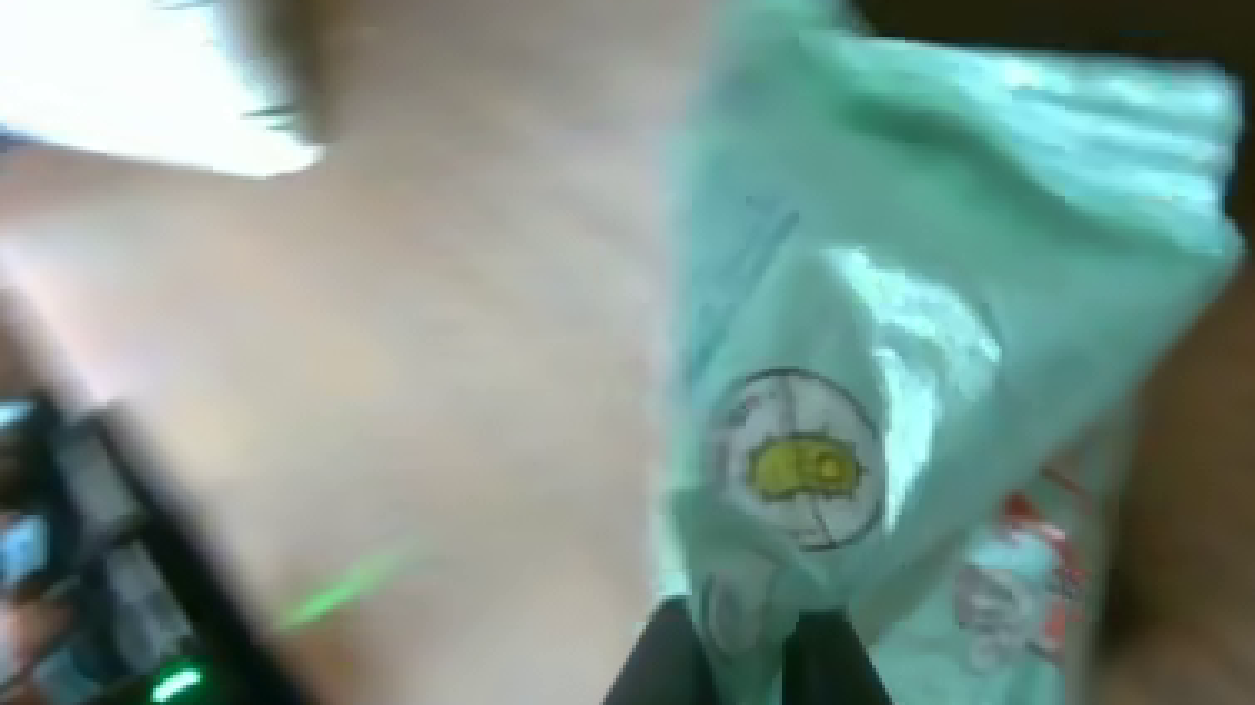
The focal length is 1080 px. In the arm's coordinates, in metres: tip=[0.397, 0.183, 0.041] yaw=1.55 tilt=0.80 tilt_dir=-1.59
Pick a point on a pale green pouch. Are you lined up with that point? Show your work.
Pale green pouch: at (963, 247)
Going straight down, the gripper lands at: (1032, 444)
Offset right in the picture ≈ 0.000 m
Offset up in the picture ≈ 0.031 m
Picture right, in the arm's axes = (cos(yaw), sin(yaw)) = (cos(1.55), sin(1.55)) = (0.021, 1.000)
Picture up, in the arm's axes = (-sin(yaw), cos(yaw)) = (-1.000, 0.021)
Move = offset right × picture right + offset up × picture up = 0.000 × (0.021, 1.000) + 0.031 × (-1.000, 0.021) = (-0.031, 0.001) m
Target = tip + move = (0.397, 0.183) + (-0.031, 0.001) = (0.366, 0.184) m
Distance to move = √((-0.031)² + 0.001²) = 0.031 m
Lined up (within 0.02 m)? 0.031 ≥ 0.02, so no
